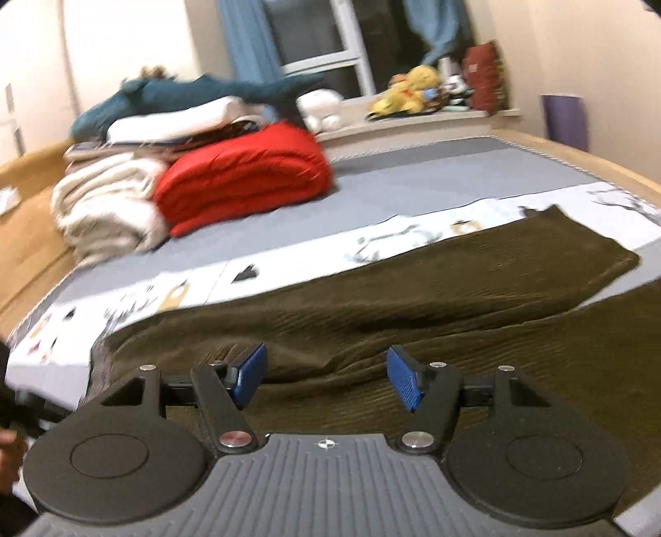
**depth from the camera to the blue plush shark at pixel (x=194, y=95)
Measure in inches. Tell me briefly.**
It's about 36.9 in away.

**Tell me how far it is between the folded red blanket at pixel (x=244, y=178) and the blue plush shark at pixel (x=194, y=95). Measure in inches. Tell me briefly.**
Approximately 17.7 in.

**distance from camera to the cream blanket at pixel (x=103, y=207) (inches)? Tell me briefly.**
Depth: 35.7 in.

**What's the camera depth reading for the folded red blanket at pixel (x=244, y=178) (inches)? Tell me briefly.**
35.0 in from the camera.

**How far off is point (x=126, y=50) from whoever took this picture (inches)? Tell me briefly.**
The camera is 40.3 in from point (x=126, y=50).

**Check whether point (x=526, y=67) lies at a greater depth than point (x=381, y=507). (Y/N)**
Y.

